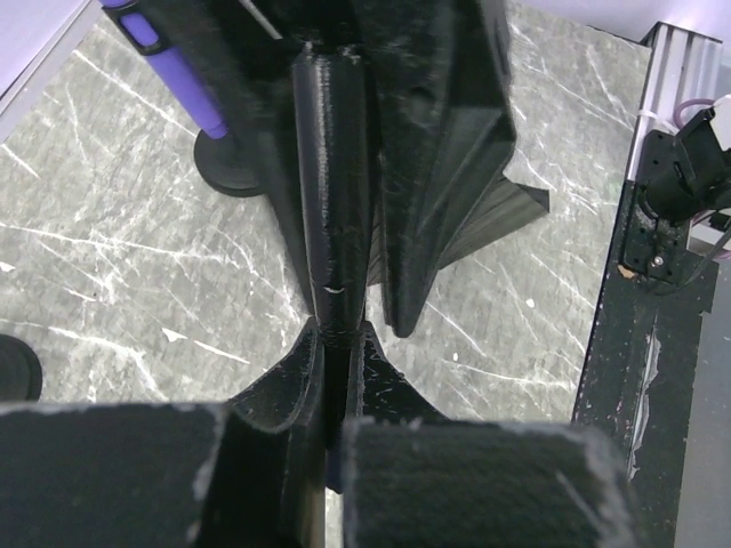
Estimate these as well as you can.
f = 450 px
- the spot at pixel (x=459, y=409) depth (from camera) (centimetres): 45.7
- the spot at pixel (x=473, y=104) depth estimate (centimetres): 13.2
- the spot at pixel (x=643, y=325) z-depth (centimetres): 49.4
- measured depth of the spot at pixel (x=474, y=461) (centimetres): 3.2
